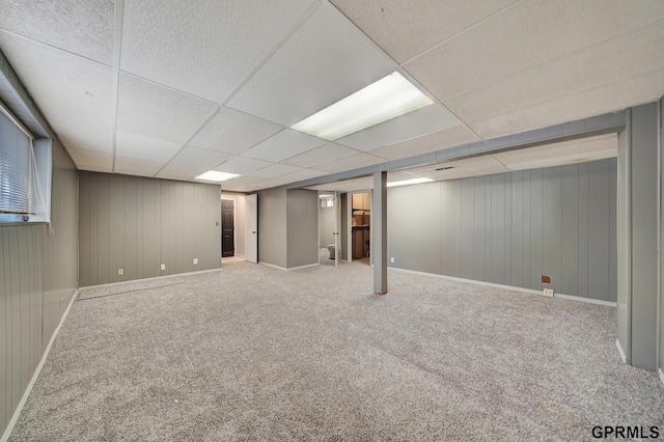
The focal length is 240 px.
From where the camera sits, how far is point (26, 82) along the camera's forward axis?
1642mm

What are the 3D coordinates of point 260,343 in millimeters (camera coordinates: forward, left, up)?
(2496, 751, -1298)

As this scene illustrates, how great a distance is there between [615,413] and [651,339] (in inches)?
36.5

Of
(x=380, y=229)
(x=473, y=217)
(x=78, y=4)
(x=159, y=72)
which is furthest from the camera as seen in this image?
(x=473, y=217)

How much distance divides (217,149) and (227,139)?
52 centimetres

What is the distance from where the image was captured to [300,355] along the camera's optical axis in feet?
7.45

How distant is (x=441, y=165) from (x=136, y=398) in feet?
14.7

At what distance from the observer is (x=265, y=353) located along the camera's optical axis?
2314 millimetres

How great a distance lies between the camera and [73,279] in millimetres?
3797

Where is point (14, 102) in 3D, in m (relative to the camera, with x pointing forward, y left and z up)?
(1.73, 2.33, 0.87)

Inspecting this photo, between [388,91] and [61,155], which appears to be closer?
[388,91]

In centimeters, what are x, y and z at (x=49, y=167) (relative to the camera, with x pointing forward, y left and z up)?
(243, 291, 55)

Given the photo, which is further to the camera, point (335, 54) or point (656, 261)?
point (656, 261)

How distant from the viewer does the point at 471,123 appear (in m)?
2.36

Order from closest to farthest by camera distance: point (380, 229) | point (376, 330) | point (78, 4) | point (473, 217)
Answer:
point (78, 4) < point (376, 330) < point (380, 229) < point (473, 217)

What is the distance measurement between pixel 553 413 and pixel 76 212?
21.7 feet

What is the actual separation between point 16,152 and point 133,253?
3617 millimetres

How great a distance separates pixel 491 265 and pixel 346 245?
3892mm

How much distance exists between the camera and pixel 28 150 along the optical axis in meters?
2.22

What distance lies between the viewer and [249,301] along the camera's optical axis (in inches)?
150

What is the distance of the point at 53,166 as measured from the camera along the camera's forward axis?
8.34 ft

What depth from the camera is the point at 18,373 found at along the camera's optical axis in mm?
1639
